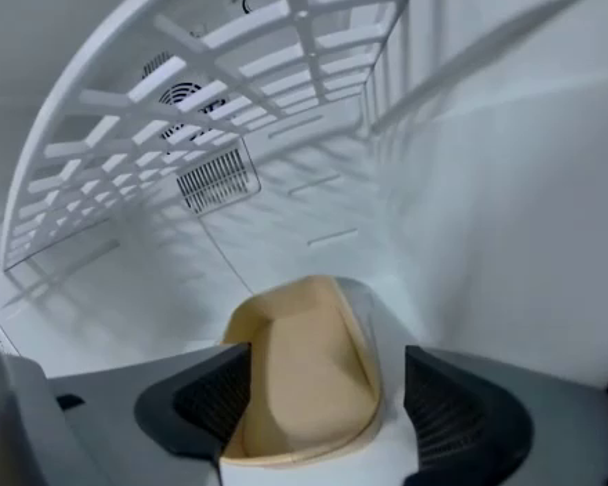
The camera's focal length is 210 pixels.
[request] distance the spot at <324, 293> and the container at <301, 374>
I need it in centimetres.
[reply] approx. 8 centimetres
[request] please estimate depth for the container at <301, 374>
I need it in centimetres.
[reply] approx. 17 centimetres
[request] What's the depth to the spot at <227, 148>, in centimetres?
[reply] approx. 21 centimetres
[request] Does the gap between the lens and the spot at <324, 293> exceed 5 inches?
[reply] yes
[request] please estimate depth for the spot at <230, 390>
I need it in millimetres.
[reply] approx. 68 millimetres
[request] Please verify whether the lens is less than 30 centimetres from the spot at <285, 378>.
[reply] yes
